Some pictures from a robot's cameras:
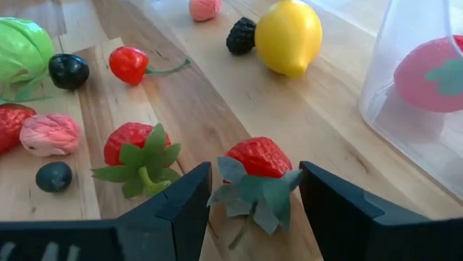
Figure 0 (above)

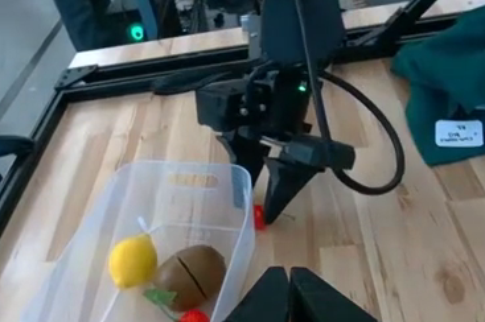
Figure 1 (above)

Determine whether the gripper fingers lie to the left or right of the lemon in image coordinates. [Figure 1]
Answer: right
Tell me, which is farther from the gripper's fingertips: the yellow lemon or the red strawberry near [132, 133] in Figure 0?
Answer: the yellow lemon
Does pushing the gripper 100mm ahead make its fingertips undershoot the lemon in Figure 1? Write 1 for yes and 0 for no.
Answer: 1
